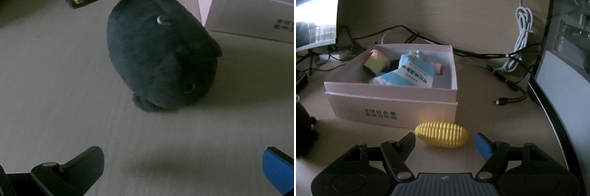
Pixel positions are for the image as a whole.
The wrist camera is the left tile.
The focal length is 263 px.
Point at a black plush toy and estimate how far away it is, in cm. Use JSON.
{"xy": [160, 54], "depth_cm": 15.7}
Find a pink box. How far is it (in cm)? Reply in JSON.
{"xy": [279, 16], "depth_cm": 25.5}
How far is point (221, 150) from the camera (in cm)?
18.7
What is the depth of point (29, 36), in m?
0.222
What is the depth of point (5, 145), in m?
0.154
